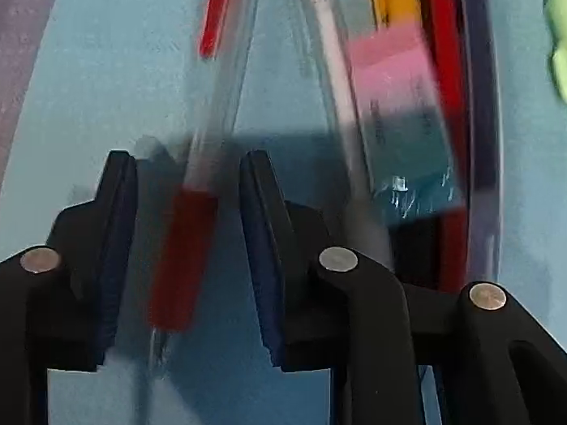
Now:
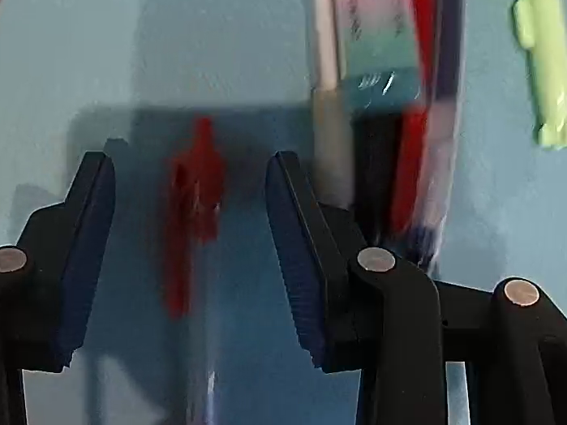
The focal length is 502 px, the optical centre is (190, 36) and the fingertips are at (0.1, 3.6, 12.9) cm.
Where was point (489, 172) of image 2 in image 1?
[541, 252]
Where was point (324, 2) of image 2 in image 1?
[345, 106]
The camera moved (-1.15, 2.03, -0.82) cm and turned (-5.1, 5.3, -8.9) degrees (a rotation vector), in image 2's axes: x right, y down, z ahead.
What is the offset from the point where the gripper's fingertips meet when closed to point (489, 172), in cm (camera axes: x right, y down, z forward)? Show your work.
Match in image 1: (541, 252)
Lens distortion: too large to triangulate
Estimated depth ~ 12.2 cm
Right of the camera ~ 8.6 cm
Down from the camera ~ 3.9 cm
From the fingertips = (right, down, depth) - fingertips = (8.6, 3.9, 12.2) - (0.1, 3.6, 12.9) = (8.5, 0.3, -0.7) cm
Is that point where the fingertips would close? no
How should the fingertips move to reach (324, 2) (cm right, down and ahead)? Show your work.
Match in image 1: (345, 106)
Lens distortion: small
Corrected for the turn = (345, 106) rotated by (5.1, -5.3, 8.9) degrees = (286, 79)
Parallax in y = 79 - 2 = 77 px
Pixels from centre = 79 - 36 = 43 px
Depth = (focal length * move down - pixels from centre * move ahead) / parallax = (502 * 2.03 - 43 * (-0.82)) / 77 = (1019.06 - (-35.26)) / 77 = 1054.32 / 77 = 13.7 cm
Right of the camera = (x - centre x) * depth / focal length = (324 - 190) * 13.7 / 502 = 3.7 cm
Down from the camera = (y - centre y) * depth / focal length = (2 - 36) * 13.7 / 502 = -0.9 cm
From the fingertips = (right, down, depth) - fingertips = (3.7, -0.9, 13.7) - (0.1, 3.6, 12.9) = (3.6, -4.5, 0.8) cm
Is that point where the fingertips would close? no
